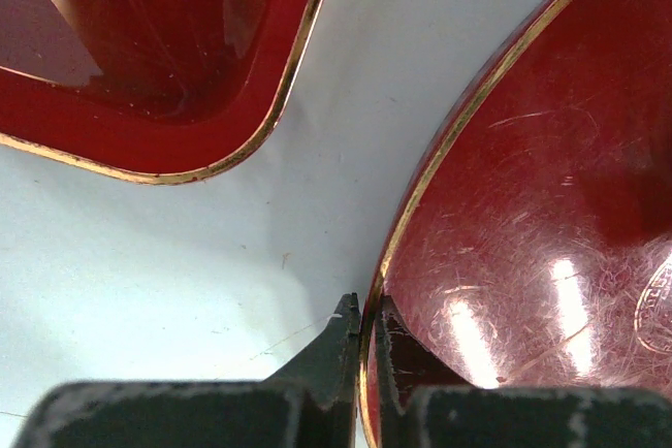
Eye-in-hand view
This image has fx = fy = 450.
Suppose a robot must pull the round plate @ (558, 243), not push it, so it ends up further off-centre in the image. Which side of the round plate @ (558, 243) should the gripper hold, left or right?
a: left
b: right
=> b
If the image is split into two equal columns numbered 0 and 1 from the right, which holds the round plate @ (558, 243), column 0 or column 1?
a: column 0
b: column 1
=> a
